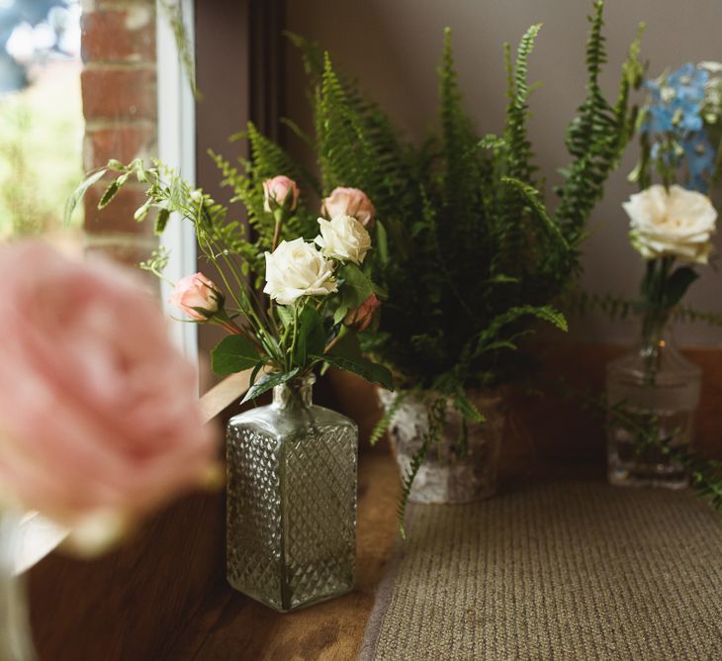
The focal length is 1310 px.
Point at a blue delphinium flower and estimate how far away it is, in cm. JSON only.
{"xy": [680, 124], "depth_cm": 103.6}
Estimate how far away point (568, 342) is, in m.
1.138
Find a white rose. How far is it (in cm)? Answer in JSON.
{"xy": [672, 224], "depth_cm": 101.7}
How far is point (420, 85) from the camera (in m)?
1.129
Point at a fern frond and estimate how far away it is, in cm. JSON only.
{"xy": [421, 456], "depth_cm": 92.0}
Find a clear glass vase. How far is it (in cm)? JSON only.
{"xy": [292, 501], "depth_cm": 83.3}
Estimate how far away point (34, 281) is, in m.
0.526
